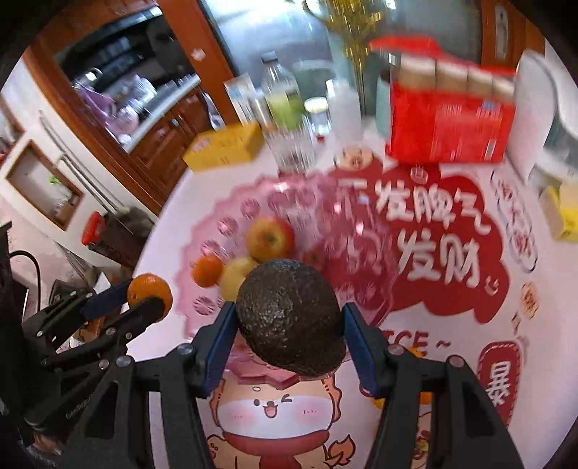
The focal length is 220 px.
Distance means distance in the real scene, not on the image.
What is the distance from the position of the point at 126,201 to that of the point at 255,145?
112.6cm

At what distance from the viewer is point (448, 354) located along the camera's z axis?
0.649 ft

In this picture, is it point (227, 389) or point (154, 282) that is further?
point (227, 389)

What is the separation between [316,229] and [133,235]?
1.34m

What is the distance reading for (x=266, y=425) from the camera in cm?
21.5

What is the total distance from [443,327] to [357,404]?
0.14 m

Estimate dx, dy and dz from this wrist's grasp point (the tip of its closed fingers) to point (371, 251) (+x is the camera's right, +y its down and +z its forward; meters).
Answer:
(0.091, -0.032, 0.109)

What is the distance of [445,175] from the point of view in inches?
12.27

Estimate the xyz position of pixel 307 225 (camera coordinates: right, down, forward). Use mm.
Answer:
(26, -33, 315)

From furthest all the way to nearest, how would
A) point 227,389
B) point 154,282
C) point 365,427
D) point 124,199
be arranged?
point 124,199
point 227,389
point 365,427
point 154,282

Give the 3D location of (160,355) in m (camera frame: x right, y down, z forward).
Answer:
(-0.221, 0.182, 0.297)

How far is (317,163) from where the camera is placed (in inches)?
15.61

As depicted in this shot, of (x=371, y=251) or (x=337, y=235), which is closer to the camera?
(x=371, y=251)

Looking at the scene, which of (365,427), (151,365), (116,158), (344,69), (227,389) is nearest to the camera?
(151,365)

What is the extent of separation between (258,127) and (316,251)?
34.4cm

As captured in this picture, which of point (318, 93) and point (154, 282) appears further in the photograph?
point (318, 93)

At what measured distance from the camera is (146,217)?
121.2 centimetres

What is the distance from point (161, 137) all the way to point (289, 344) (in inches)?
57.31

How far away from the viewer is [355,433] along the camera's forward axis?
186mm

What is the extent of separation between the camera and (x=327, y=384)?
22.7 cm

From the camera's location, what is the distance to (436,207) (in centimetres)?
29.1

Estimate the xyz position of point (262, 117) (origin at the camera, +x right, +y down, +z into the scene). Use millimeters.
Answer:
(-61, -297, 435)

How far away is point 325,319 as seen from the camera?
104mm

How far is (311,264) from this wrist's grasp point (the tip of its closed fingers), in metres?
0.15

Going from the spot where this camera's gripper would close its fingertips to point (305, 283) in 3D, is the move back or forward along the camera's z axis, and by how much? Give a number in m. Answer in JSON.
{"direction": "back", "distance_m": 0.020}

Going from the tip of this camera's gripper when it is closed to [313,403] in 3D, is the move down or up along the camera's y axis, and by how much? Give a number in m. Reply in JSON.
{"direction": "down", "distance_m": 0.152}

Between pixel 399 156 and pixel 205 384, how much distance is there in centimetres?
41.1
